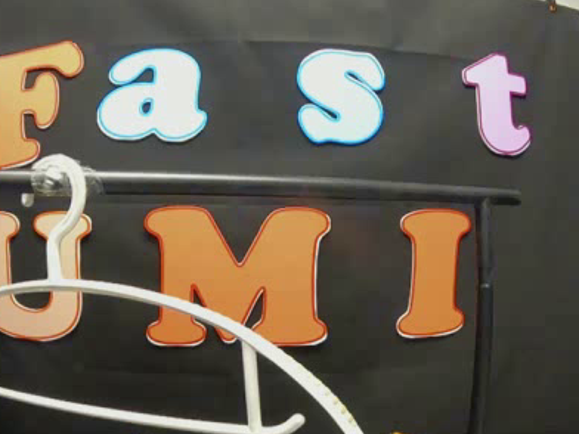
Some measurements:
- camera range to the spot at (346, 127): 1022 millimetres
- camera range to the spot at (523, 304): 1028 millimetres
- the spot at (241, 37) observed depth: 1028 millimetres
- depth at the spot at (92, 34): 1012 millimetres
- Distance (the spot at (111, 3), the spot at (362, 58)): 656 millimetres
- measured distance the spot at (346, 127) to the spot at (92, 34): 680 millimetres
